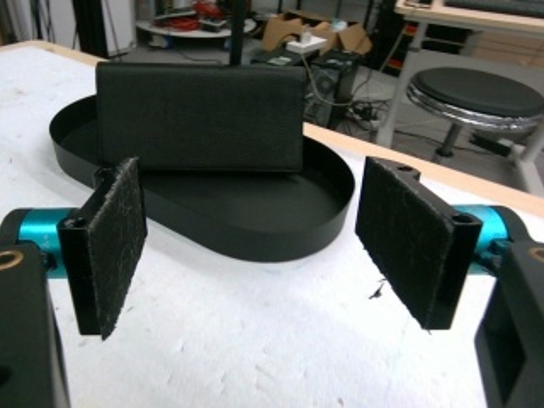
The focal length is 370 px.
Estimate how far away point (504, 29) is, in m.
1.06
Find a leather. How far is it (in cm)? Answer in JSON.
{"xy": [208, 118], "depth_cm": 32.9}
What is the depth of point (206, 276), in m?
0.25
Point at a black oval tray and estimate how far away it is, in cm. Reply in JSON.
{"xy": [260, 216], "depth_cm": 30.3}
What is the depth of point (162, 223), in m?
0.29
